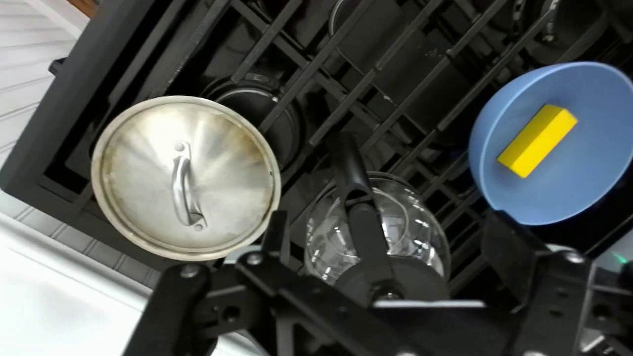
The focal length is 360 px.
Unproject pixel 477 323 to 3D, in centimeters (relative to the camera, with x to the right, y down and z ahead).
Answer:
(3.9, 3.5, 8.9)

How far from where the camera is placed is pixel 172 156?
0.368 metres

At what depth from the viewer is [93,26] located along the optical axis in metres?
0.347

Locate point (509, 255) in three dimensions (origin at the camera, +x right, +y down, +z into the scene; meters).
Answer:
(0.072, 0.029, 0.138)

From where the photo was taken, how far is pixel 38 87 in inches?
28.45

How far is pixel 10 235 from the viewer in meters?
0.421

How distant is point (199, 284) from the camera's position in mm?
102

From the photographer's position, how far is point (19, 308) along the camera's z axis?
1.400ft

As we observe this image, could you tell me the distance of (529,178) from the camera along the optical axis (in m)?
0.427

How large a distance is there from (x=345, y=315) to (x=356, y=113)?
330 millimetres

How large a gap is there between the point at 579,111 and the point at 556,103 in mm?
24

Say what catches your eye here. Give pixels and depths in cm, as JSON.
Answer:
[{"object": "yellow block", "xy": [537, 141], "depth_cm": 39.6}]

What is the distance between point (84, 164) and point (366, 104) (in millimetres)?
326

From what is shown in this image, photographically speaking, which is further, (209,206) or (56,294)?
(56,294)

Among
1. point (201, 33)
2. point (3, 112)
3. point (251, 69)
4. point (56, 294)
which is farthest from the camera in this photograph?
point (3, 112)

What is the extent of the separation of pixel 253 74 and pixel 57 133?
21.4cm

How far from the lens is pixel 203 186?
0.386m

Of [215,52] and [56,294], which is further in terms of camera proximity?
[56,294]
